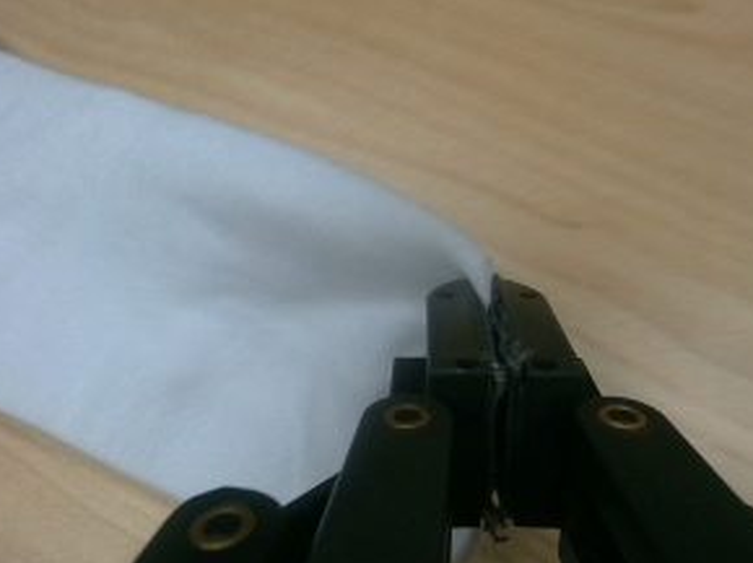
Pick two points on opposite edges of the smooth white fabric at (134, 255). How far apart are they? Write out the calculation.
Real span ≈ 8.7 cm
Edge pixels: (58, 438), (193, 114)
Apparent span = √((193 - 58)² + (438 - 114)²) = 351 px
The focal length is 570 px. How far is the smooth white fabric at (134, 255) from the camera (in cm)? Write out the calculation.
Distance = focal length · real span / apparent span = 570 · 8.7 / 351 = 14.1 cm
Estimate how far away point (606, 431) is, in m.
0.07
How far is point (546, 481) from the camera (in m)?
0.08
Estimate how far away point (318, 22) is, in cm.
18.0
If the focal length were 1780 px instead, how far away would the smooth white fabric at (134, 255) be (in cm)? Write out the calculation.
Distance = focal length · real span / apparent span = 1780 · 8.7 / 351 = 44.1 cm
